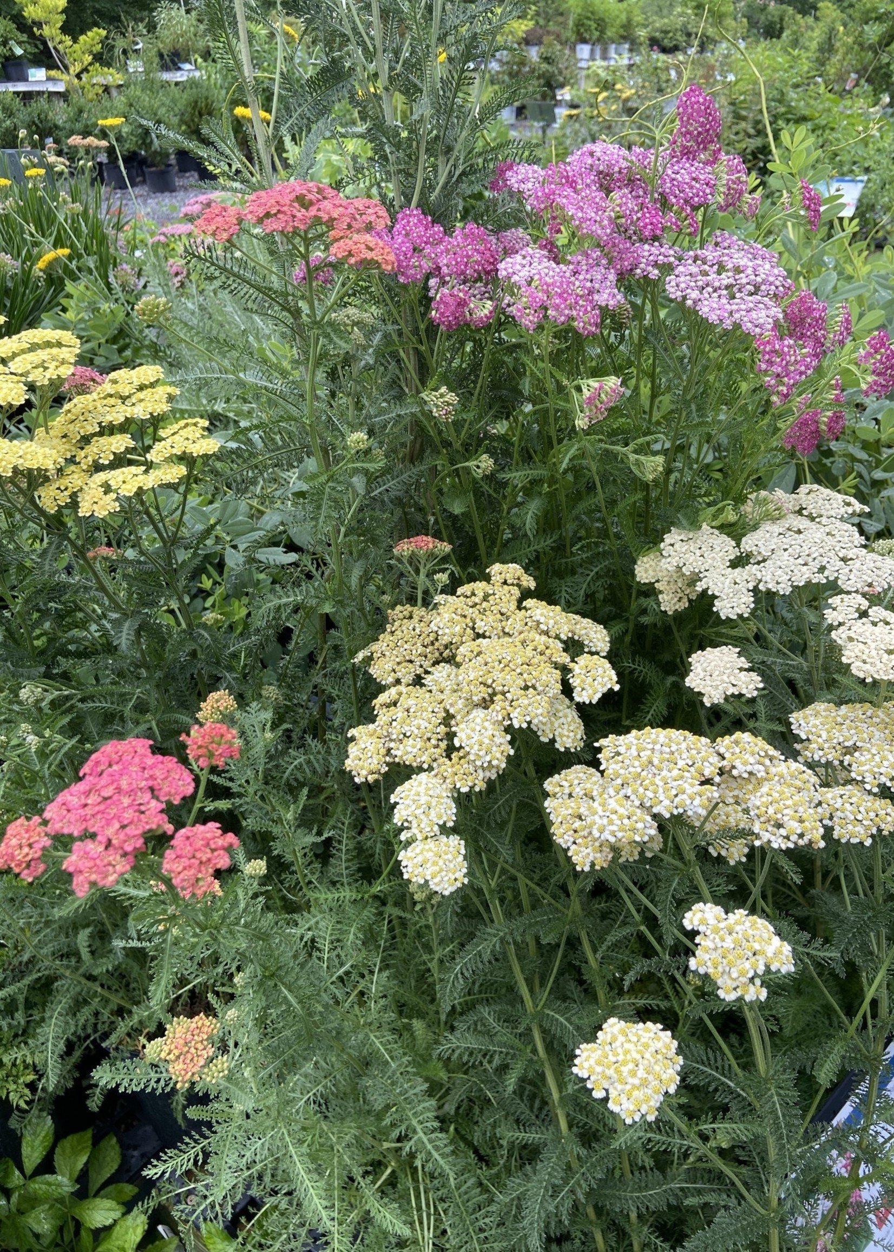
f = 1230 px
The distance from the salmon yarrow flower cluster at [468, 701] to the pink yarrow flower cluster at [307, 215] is 18.2 cm.
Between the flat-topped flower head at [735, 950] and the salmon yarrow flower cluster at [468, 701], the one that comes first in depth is the flat-topped flower head.
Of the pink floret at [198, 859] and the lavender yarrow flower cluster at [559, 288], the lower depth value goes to the pink floret.
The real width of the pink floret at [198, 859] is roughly 2.3 cm.
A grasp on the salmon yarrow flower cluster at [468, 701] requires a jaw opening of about 8.0 cm.
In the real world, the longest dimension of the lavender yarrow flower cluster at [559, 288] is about 4.6 cm.
